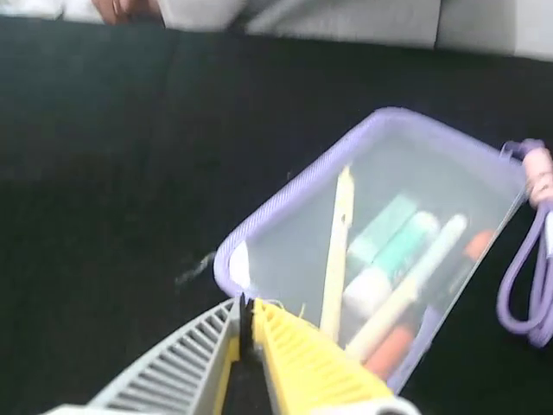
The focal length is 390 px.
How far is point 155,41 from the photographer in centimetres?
35.4

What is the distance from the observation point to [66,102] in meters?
0.30

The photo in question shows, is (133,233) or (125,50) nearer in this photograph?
(133,233)

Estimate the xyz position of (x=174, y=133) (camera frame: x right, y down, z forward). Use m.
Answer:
(-0.070, -0.053, 0.295)

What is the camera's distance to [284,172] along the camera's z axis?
0.932ft

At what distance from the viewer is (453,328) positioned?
23.2cm

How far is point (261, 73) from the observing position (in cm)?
34.3

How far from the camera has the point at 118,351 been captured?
0.698 feet

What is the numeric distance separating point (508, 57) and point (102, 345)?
434 mm

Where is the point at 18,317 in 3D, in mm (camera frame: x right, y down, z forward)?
(-138, 63, 219)

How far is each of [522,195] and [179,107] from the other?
0.874 feet

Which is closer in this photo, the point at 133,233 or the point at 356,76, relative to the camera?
the point at 133,233

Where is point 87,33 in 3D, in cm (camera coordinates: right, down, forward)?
(-16.0, -15.2, 35.3)

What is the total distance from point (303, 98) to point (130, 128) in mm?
141

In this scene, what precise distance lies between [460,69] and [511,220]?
0.17 meters

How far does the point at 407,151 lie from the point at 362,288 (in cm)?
12.3

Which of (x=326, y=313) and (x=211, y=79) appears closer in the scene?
(x=326, y=313)

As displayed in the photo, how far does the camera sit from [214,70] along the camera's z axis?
0.34 m

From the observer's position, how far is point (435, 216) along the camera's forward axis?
0.27m

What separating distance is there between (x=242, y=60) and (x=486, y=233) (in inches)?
9.42

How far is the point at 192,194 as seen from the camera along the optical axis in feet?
0.87
